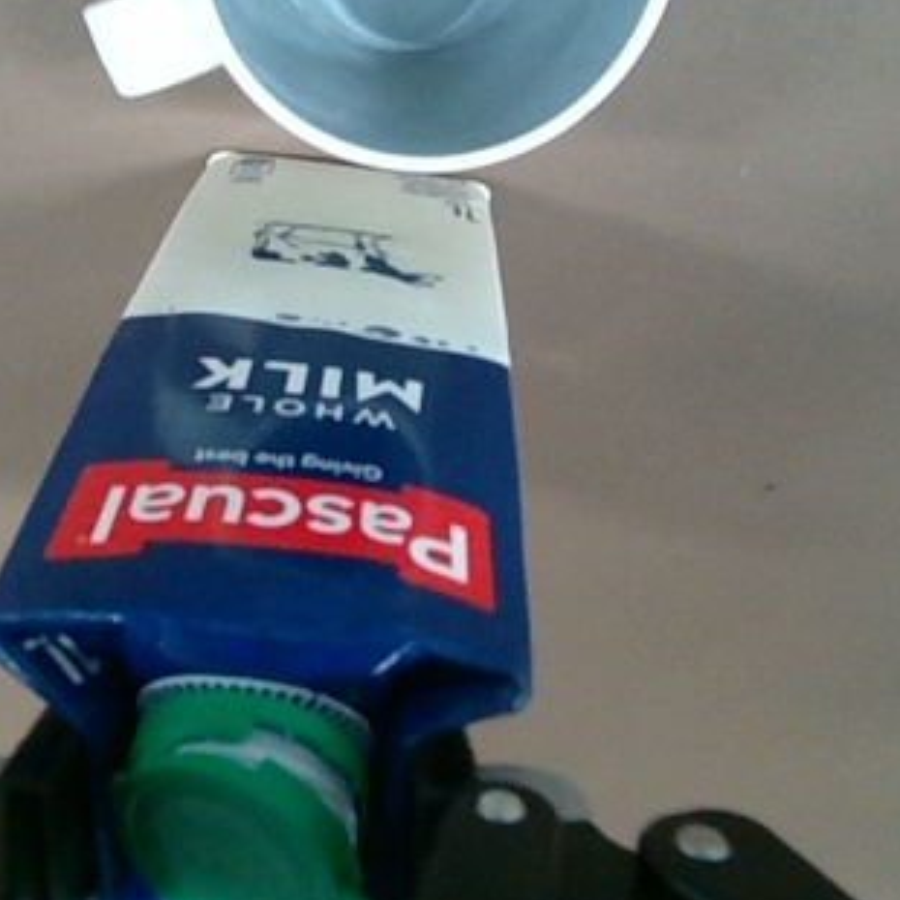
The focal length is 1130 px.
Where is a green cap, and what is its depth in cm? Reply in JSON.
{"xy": [242, 782], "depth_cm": 12.5}
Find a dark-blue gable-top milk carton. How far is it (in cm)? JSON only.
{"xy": [259, 585], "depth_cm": 13.5}
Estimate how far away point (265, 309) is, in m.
0.195
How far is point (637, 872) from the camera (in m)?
0.110
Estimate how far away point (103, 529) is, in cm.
14.4
